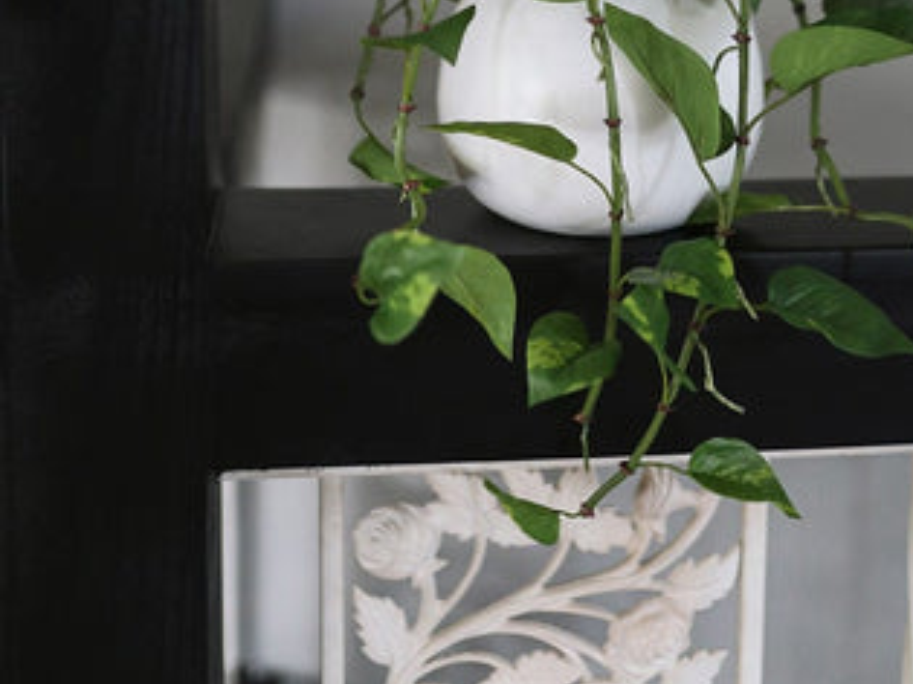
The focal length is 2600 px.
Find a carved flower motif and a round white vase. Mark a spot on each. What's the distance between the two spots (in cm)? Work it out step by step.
Carved flower motif: at (398, 543), depth: about 126.6 cm
Round white vase: at (572, 99), depth: about 117.5 cm
Gap in the image plane: about 23.6 cm
Depth gap = 126.6 - 117.5 = 9.1 cm
Distance = sqrt(gap in the image plane^2 + depth gap^2) = sqrt(23.6^2 + 9.1^2) = 25.3 cm
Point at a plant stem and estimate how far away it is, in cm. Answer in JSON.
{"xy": [613, 198], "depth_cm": 114.9}
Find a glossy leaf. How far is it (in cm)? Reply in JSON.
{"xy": [859, 33], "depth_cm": 113.3}
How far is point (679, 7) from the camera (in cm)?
119.6
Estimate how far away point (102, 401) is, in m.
1.156
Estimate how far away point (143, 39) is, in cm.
113.6
